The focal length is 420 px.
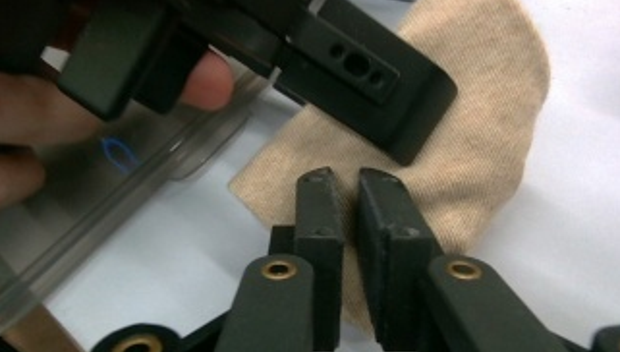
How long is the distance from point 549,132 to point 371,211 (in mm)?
96

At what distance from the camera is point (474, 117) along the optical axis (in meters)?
0.11

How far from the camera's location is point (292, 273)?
67 millimetres

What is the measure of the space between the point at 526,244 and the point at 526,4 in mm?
129

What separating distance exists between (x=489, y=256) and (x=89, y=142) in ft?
0.51

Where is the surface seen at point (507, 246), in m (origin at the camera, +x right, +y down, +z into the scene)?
(0.057, 0.020, 0.120)

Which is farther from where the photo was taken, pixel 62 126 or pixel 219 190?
pixel 219 190

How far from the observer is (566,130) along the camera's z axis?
0.468 ft

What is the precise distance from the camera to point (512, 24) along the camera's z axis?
0.10m

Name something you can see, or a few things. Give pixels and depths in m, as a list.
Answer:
- sock (483, 95): 0.106 m

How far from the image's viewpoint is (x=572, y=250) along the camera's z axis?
116 millimetres

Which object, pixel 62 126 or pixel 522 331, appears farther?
pixel 62 126

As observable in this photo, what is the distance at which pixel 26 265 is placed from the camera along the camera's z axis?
0.450ft

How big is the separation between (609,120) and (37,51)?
0.18 meters

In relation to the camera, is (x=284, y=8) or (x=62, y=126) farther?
(x=62, y=126)

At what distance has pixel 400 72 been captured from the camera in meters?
0.08

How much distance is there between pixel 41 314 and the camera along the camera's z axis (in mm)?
133

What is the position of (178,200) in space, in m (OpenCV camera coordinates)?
(-0.047, 0.009, 0.150)
